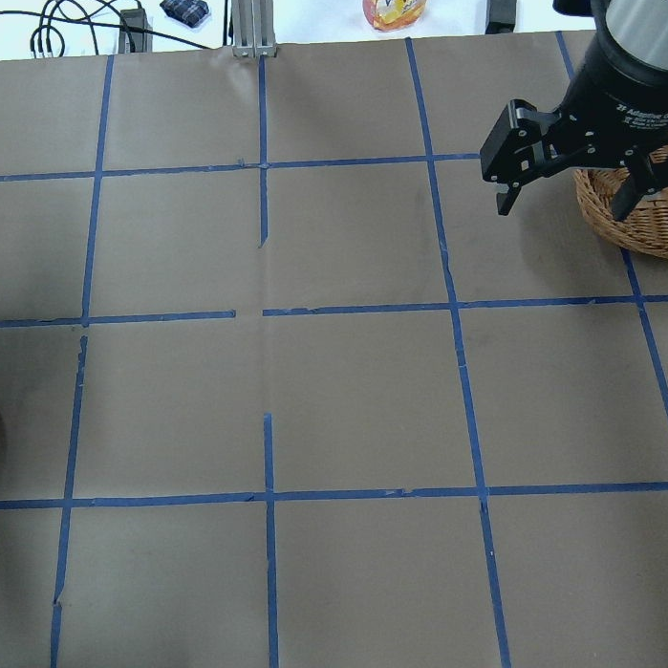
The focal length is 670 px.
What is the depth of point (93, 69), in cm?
108.5
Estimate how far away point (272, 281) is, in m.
0.905
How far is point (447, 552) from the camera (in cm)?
74.9
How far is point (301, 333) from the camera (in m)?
0.871
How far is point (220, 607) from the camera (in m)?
0.740
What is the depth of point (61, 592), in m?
0.750
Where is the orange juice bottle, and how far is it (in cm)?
(388, 5), 114.3 cm
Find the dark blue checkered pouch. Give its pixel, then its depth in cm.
(187, 10), 120.6 cm
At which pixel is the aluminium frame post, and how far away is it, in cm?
(253, 33), 102.7 cm
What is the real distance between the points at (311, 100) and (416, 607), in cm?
72.8
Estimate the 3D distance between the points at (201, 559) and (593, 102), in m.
0.597
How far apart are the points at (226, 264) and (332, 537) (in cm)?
38.1
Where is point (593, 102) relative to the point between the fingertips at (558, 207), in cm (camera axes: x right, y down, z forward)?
-3.7, -4.4, -12.8
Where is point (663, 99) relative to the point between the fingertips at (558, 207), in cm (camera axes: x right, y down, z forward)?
-1.0, -3.6, -15.6
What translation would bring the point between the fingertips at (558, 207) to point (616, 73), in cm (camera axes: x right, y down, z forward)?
-3.5, -5.4, -15.0
